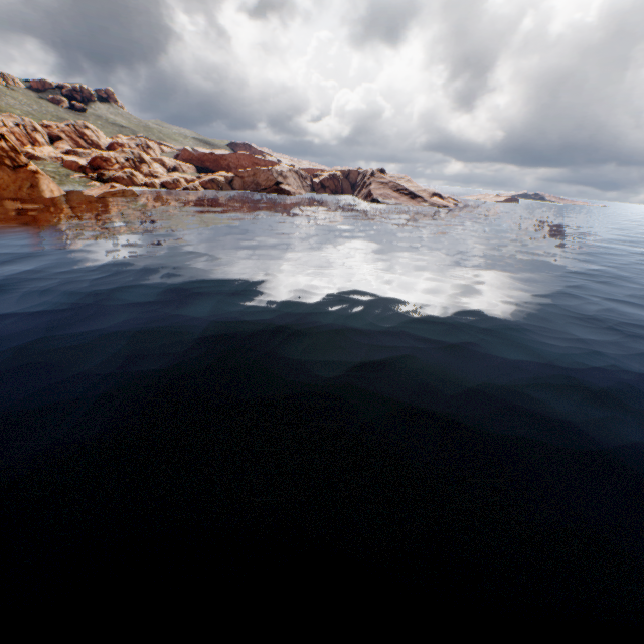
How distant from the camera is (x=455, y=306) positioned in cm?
2462

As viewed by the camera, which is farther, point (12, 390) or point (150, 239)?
point (150, 239)

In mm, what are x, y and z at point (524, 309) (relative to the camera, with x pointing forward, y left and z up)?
(25250, -15900, 986)

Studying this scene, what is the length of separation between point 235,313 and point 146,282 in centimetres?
898

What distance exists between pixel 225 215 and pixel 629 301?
5493 centimetres

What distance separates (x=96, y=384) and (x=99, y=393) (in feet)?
2.33

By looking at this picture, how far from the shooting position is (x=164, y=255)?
31203 mm

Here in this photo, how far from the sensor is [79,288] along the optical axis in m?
22.2

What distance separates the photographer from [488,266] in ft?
122

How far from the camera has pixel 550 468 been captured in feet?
36.6

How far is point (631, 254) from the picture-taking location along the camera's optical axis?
52.5 m

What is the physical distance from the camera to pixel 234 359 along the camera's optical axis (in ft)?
51.6

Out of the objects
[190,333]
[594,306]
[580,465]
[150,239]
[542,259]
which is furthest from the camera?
[542,259]

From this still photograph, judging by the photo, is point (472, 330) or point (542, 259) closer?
point (472, 330)

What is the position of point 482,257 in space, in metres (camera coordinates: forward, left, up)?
(41.66, -20.76, 8.40)

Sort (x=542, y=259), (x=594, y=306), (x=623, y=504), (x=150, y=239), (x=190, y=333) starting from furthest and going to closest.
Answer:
(x=542, y=259) → (x=150, y=239) → (x=594, y=306) → (x=190, y=333) → (x=623, y=504)

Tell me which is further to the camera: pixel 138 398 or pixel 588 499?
pixel 138 398

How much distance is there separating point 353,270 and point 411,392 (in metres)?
19.0

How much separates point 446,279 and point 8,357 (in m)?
31.6

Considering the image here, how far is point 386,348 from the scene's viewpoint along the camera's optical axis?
17.8 meters

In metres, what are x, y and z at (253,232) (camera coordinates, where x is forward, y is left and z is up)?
(44.41, 9.51, 12.28)

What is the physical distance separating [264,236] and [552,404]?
120 feet

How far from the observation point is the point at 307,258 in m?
34.4
